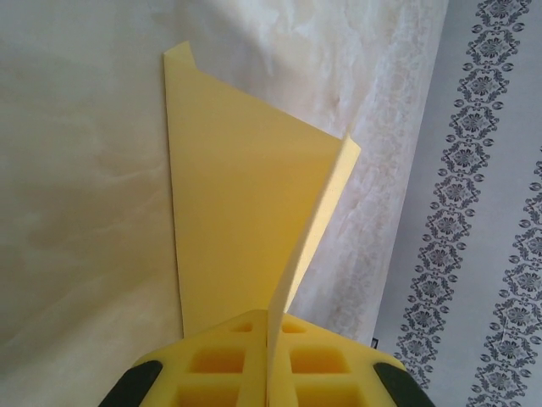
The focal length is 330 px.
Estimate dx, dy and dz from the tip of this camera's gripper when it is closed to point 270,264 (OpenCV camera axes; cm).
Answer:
(0.1, -1.6, 1.5)

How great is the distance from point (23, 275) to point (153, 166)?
0.044m

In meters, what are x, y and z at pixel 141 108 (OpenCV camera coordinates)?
(-0.035, -0.028, 0.094)

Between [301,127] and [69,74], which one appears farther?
[301,127]

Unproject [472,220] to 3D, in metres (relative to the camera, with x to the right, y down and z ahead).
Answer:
(0.348, 0.023, 0.555)

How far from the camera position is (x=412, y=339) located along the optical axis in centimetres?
61.4

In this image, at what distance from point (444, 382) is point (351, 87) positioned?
59.5cm

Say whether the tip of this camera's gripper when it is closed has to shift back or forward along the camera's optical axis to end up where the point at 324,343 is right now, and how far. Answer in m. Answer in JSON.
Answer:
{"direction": "back", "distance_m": 0.022}

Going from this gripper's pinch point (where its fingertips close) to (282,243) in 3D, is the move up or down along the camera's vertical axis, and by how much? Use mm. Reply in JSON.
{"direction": "up", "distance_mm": 22}

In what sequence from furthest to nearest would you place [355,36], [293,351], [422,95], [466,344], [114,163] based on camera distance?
[466,344] → [422,95] → [355,36] → [114,163] → [293,351]

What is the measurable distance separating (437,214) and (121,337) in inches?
23.20

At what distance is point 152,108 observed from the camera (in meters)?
0.097

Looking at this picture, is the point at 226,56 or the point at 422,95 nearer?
the point at 226,56

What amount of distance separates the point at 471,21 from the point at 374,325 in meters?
0.534

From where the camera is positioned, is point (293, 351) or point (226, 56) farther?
point (226, 56)

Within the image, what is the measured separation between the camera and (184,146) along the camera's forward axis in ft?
0.336

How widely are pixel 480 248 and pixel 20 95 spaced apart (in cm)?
64.0

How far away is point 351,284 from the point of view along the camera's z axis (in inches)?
14.30

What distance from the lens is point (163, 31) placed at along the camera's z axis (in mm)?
94

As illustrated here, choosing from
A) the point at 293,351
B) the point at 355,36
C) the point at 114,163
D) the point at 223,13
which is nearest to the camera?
the point at 293,351

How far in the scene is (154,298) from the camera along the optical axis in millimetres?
115

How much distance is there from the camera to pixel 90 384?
10.0 centimetres

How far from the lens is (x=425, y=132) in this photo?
1.909 feet

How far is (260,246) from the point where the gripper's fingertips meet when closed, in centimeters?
2.6

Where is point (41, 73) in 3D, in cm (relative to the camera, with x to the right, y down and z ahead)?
(-4.8, -2.9, 7.1)

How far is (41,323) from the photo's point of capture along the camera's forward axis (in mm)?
83

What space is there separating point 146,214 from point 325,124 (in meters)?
0.138
